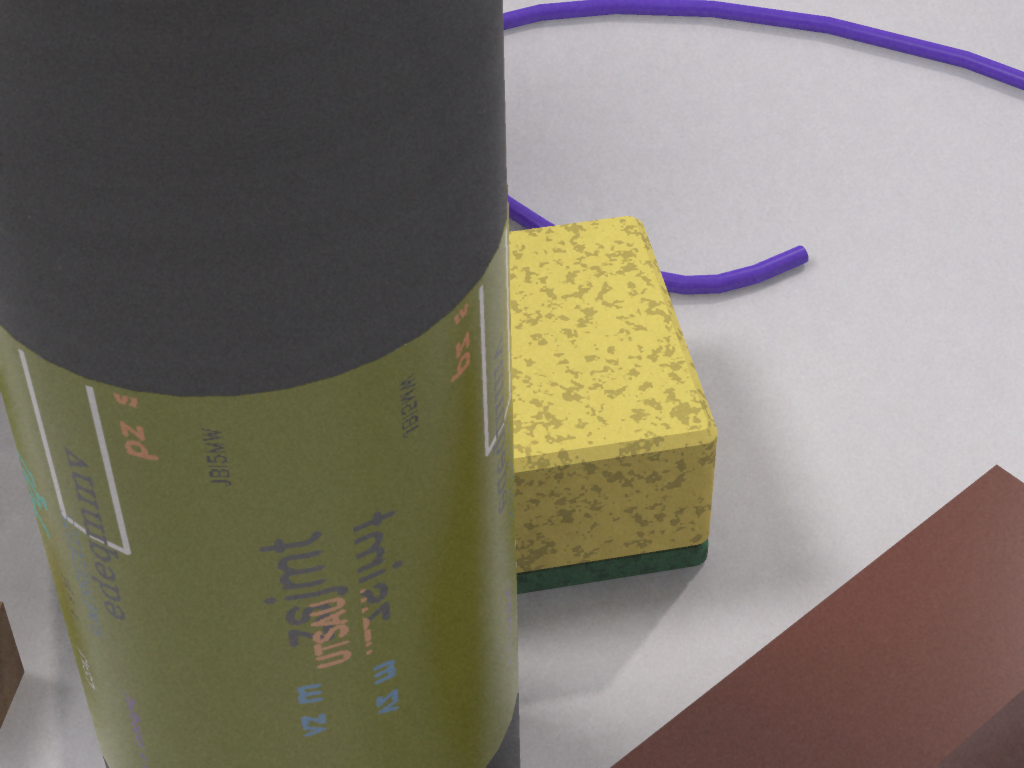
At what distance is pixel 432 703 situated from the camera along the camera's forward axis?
0.320 m

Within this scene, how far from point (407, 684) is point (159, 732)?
40mm

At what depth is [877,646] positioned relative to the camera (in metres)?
0.371

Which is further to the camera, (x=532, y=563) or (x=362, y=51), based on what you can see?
(x=532, y=563)

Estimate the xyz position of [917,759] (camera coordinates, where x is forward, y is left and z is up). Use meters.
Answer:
(0.354, -0.071, -0.066)

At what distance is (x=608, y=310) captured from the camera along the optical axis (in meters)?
0.427

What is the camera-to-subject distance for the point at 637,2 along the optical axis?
0.569 m

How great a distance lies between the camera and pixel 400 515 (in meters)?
0.285

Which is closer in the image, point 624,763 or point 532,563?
point 624,763

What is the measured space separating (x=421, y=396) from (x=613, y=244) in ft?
0.576

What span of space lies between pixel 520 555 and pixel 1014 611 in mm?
100

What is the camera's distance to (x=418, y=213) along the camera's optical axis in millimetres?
251

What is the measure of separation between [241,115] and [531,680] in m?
0.204

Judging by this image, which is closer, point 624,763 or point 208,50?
point 208,50

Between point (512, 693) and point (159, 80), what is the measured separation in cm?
15.7

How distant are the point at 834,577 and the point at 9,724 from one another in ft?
0.565

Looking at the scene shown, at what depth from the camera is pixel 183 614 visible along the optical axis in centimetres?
29.1

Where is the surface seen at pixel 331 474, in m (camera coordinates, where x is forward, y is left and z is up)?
(0.272, 0.024, -0.012)

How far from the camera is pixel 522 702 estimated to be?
1.334 ft

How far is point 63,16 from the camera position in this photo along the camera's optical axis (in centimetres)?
22.7

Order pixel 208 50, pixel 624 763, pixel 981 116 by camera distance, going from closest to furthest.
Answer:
pixel 208 50, pixel 624 763, pixel 981 116

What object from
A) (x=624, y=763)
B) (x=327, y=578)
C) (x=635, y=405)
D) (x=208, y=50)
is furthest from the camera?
(x=635, y=405)

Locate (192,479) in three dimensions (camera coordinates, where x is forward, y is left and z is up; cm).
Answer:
(26.9, 4.2, -1.3)
